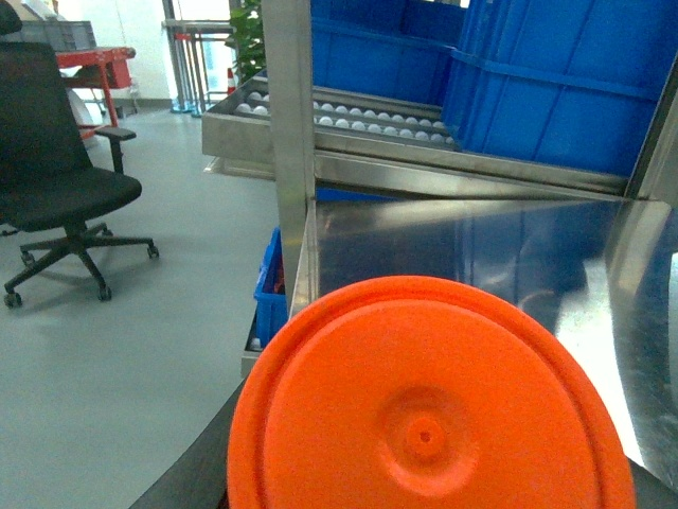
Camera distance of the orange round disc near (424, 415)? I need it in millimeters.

66

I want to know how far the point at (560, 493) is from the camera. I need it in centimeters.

6.2

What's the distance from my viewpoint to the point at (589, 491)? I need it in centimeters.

6.1

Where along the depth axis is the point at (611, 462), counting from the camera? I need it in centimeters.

6.2

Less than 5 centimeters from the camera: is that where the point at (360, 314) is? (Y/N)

N

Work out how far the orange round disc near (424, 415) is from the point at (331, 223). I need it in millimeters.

598

